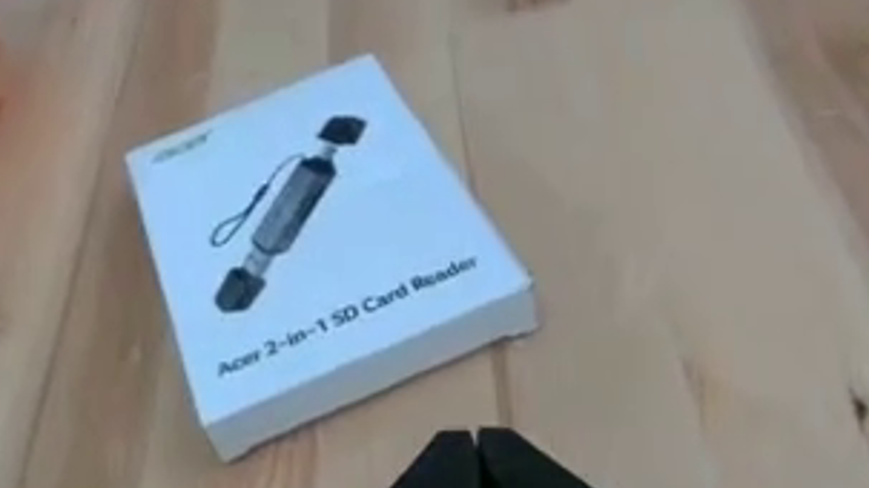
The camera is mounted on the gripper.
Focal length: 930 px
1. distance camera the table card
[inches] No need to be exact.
around 10 inches
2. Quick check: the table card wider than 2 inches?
yes
